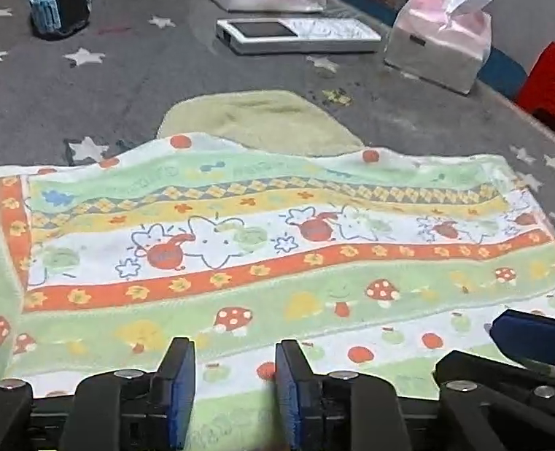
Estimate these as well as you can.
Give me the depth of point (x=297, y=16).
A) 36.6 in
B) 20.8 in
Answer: B
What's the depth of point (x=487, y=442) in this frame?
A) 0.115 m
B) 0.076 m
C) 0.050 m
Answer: B
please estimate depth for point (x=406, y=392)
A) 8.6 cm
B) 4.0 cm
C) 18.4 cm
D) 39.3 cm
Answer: C
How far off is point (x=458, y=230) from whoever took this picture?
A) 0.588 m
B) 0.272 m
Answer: B
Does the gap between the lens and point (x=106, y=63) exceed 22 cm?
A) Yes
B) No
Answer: A
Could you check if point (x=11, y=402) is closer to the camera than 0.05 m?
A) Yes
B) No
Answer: B
